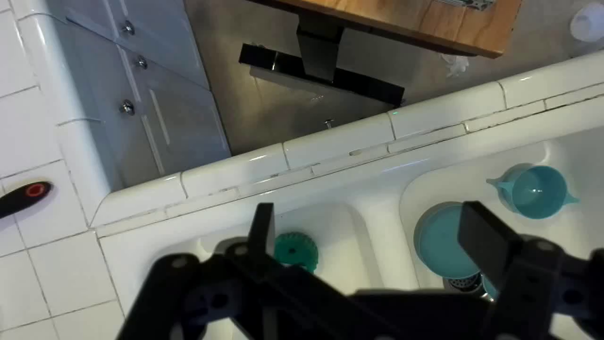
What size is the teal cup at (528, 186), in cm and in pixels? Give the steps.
True size ≈ 10.9 cm
Opposite edges: (518, 165), (545, 218)
Size in the image = √((545 − 518)² + (218 − 165)²) = 59 px
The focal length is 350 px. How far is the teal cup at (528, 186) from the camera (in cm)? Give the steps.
Depth = focal length × true size ÷ size in the image = 350 × 10.9 ÷ 59 = 64.7 cm
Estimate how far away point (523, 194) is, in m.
0.667
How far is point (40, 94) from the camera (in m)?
0.507
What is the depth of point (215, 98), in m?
1.391
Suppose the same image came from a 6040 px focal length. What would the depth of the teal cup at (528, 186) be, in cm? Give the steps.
Depth = focal length × true size ÷ size in the image = 6040 × 10.9 ÷ 59 = 1115.9 cm
